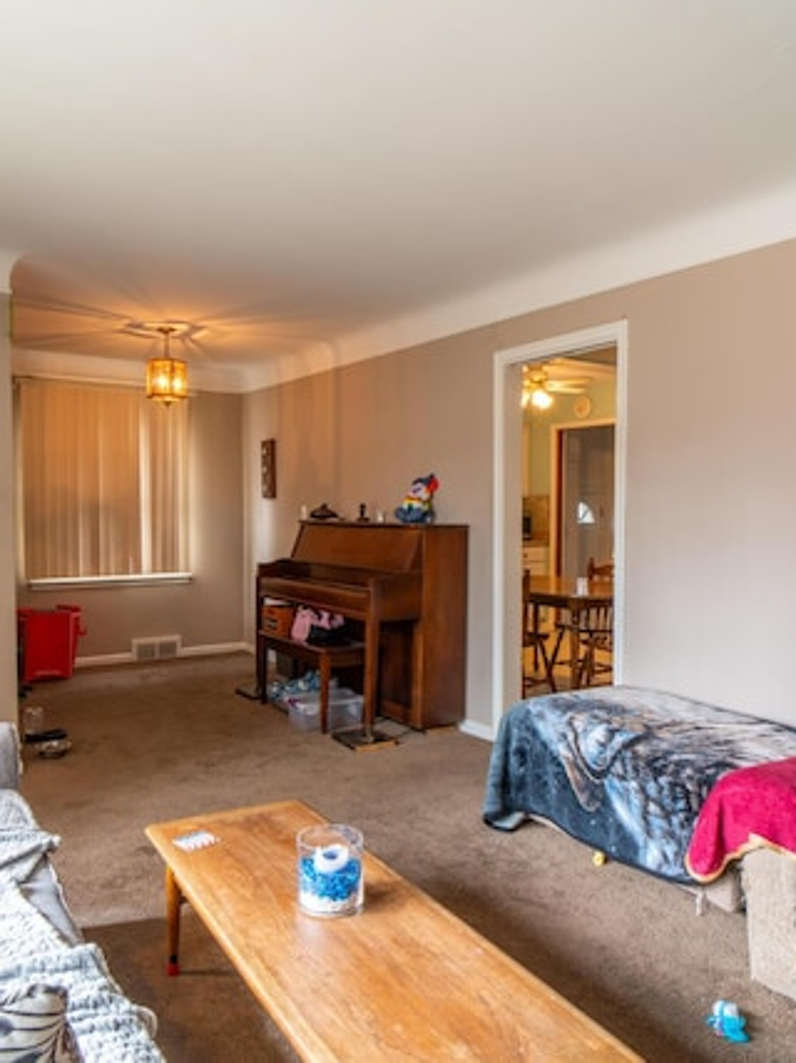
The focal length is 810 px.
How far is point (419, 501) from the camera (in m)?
4.78
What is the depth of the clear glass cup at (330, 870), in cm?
172.2
